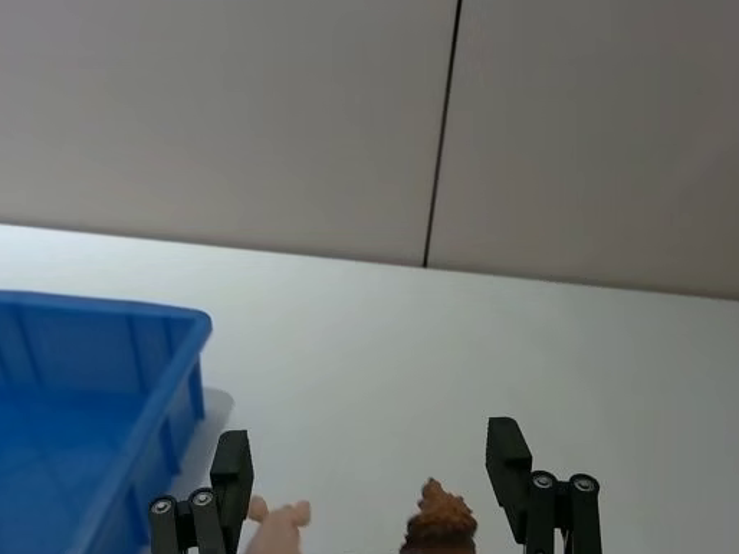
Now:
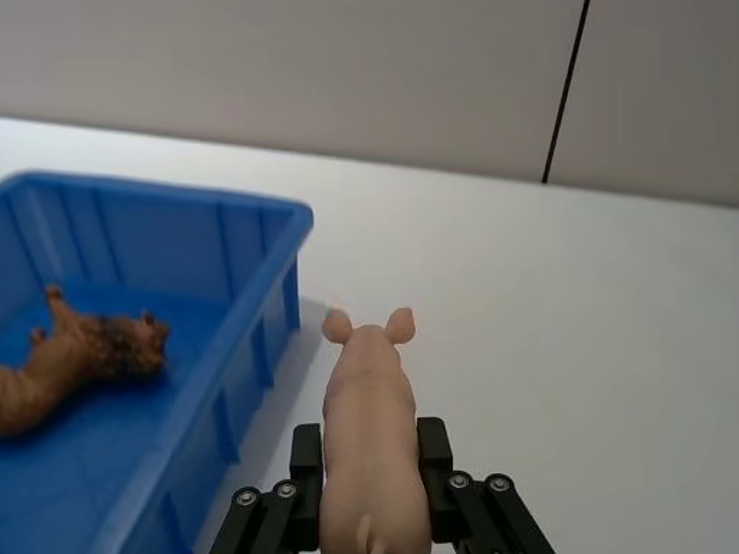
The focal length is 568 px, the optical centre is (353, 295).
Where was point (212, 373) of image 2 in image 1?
[120, 473]
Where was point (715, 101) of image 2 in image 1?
[552, 199]
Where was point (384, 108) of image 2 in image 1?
[282, 206]
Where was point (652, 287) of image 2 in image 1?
[507, 358]
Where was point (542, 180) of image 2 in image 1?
[423, 264]
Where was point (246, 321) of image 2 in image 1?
[151, 424]
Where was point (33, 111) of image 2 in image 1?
out of view
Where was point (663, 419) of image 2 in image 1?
hidden
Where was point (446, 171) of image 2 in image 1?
[340, 258]
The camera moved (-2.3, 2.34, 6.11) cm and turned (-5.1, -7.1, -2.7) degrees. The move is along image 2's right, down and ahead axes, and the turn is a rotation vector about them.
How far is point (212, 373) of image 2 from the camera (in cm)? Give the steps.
Match in image 1: (120, 473)
Lens distortion: small
Corrected for the turn = (120, 473) rotated by (5.1, 7.1, 2.7) degrees = (196, 404)
Disparity in y = 404 - 373 = 31 px
Pixels from centre = 404 - 295 = 109 px
Depth = (focal length * move down - pixels from centre * move ahead) / disparity = (568 * 2.34 - 109 * 6.11) / 31 = (1329.12 - 665.99) / 31 = 663.13 / 31 = 21.4 cm
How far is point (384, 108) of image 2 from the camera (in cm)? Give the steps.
Match in image 1: (282, 206)
Lens distortion: small
Corrected for the turn = (282, 206) rotated by (5.1, 7.1, 2.7) degrees = (358, 153)
Disparity in y = 153 - 108 = 45 px
Pixels from centre = 153 - 295 = -142 px
Depth = (focal length * move down - pixels from centre * move ahead) / disparity = (568 * 2.34 - (-142) * 6.11) / 45 = (1329.12 - (-867.62)) / 45 = 2196.74 / 45 = 48.8 cm
